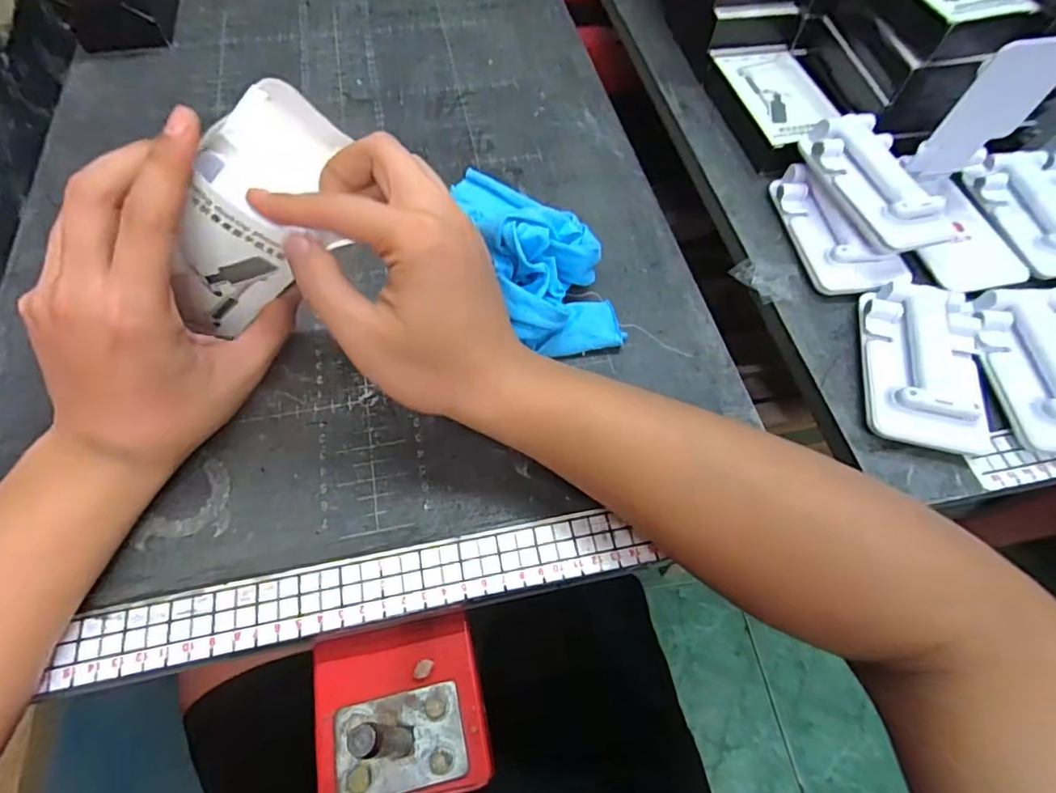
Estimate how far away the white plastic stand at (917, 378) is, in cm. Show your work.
Endpoints: (925, 285), (925, 448)
Real size ≈ 10.0 cm
Size in pixels = 448 − 285 = 163 px
Focal length ≈ 560 px
Distance from the camera = focal length × real size ÷ size in pixels = 560 × 10.0 ÷ 163 = 34.4 cm
